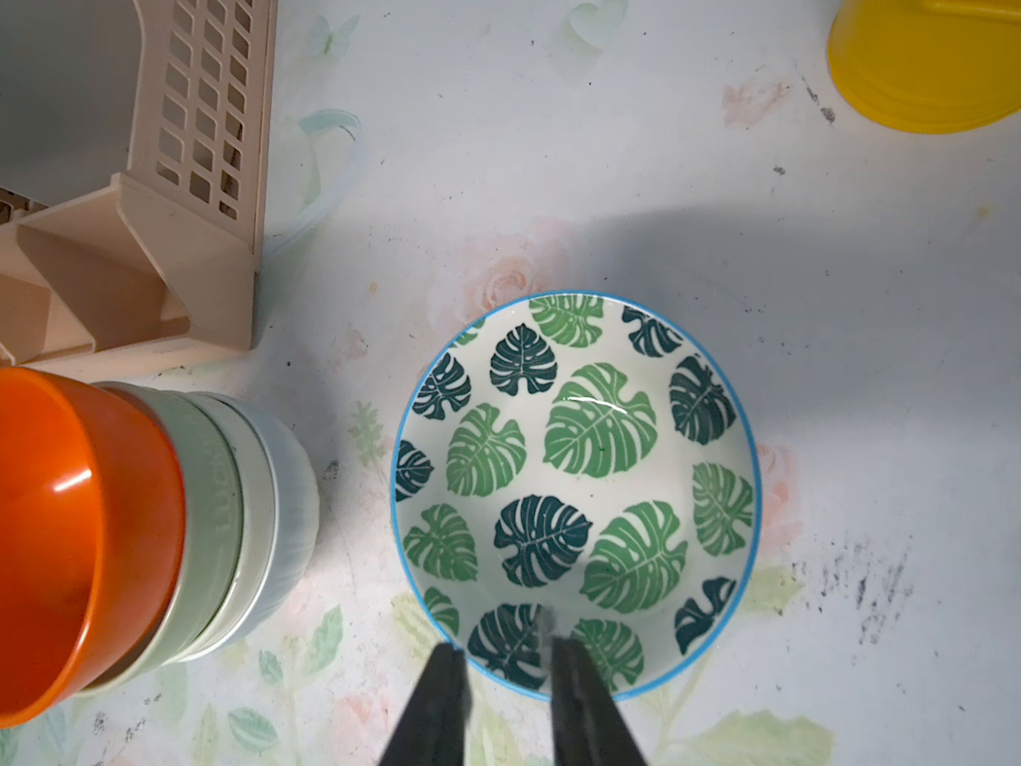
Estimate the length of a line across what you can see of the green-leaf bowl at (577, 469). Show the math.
Actual size ≈ 12.2 cm
Edges: (393, 495), (759, 495)
Apparent size = 759 - 393 = 366 px
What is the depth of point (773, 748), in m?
0.20
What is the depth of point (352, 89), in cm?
35.2
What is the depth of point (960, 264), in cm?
21.4
